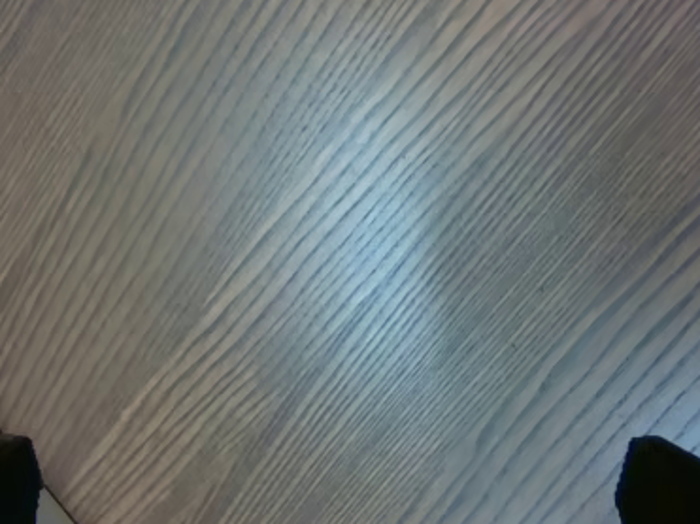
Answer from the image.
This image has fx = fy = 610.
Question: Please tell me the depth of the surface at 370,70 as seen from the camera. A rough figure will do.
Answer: The depth is 13 in.

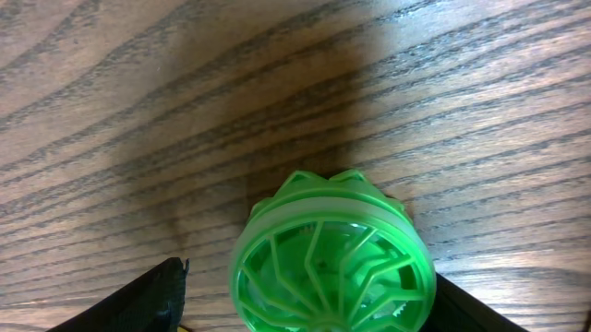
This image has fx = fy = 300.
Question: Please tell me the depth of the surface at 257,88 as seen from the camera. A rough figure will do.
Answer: The depth is 3 in.

